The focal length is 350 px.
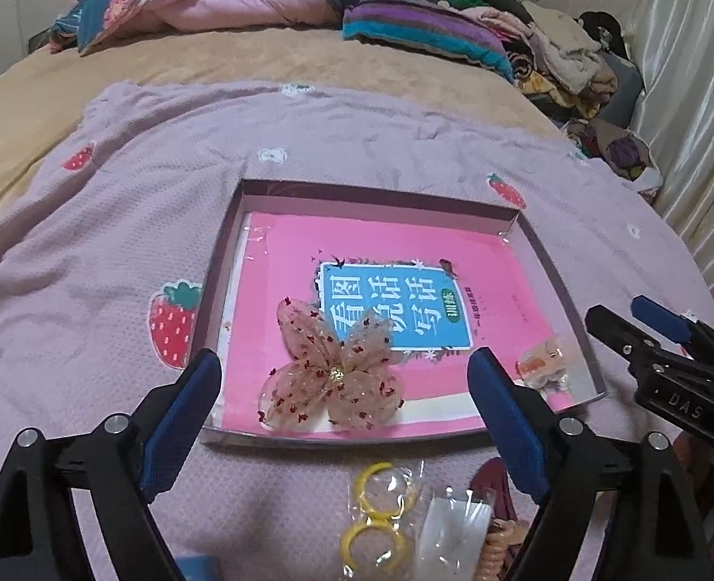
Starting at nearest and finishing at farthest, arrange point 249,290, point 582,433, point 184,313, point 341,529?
point 582,433, point 341,529, point 184,313, point 249,290

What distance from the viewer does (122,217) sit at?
26.9cm

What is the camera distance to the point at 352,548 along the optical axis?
0.165 m

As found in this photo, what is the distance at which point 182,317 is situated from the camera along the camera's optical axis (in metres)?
0.237

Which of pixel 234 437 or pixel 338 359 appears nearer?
pixel 234 437

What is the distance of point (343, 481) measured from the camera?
0.193 metres

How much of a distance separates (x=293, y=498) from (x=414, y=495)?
0.240 ft

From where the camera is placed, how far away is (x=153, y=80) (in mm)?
521

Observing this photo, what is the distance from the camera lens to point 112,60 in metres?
0.620

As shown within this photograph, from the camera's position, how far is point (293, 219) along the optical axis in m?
0.328

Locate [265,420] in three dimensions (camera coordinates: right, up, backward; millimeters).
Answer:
(-50, -73, -181)

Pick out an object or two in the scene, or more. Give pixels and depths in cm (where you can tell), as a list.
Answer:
- tray (494, 280): 32.9 cm
- pink book (380, 306)
- rings (379, 516)

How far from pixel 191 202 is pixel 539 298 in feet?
1.172

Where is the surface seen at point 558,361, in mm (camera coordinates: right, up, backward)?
(164, -61, -248)

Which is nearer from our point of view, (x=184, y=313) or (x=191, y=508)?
(x=191, y=508)

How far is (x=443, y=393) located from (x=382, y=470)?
0.248 ft

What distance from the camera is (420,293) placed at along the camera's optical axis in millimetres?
295

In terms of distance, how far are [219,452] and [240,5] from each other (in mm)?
1180
